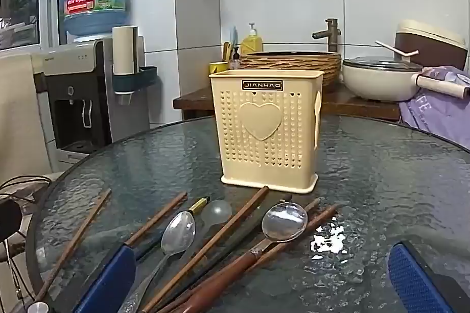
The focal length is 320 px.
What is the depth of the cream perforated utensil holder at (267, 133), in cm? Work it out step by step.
Actual span ≈ 13.6 cm
Edges: (217, 127), (318, 132)
Apparent span = √((318 − 217)² + (132 − 127)²) = 101 px
Depth = focal length × actual span / apparent span = 320 × 13.6 / 101 = 43.1 cm
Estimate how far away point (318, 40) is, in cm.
134.7
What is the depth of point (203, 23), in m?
1.287
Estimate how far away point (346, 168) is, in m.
0.496
